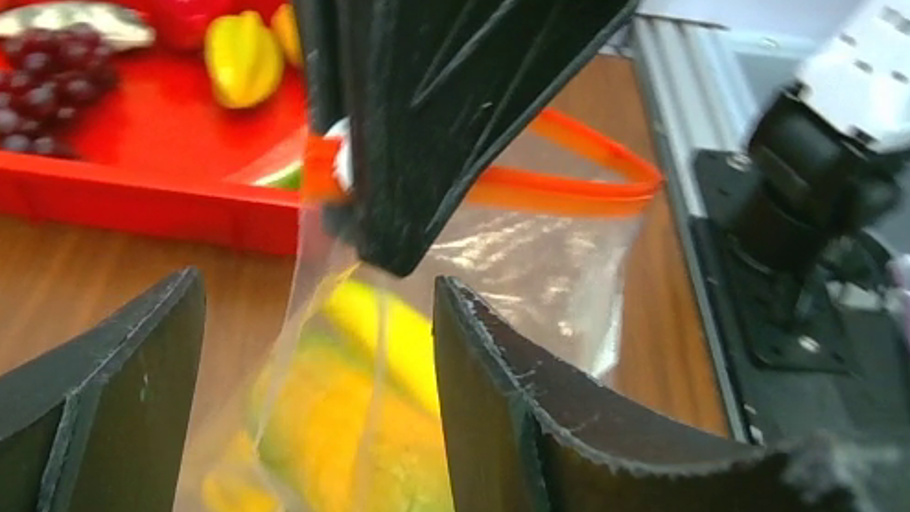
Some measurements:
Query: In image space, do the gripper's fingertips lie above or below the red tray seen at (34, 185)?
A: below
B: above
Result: A
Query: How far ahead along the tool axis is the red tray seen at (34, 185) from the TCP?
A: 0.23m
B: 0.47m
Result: A
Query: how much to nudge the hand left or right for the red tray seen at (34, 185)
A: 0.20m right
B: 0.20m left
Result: B
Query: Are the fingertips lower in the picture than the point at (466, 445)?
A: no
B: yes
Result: A
